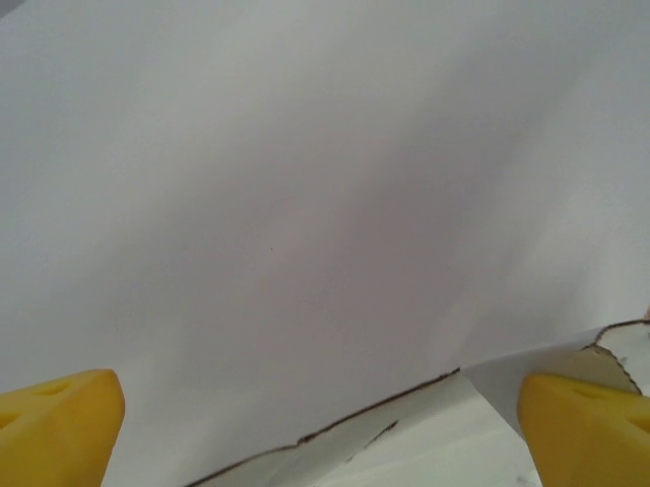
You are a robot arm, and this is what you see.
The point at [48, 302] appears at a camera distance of 11 in.
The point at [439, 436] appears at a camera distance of 11 in.
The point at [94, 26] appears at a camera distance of 14 in.
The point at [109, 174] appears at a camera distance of 13 in.
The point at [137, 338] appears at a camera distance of 11 in.
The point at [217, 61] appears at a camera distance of 14 in.
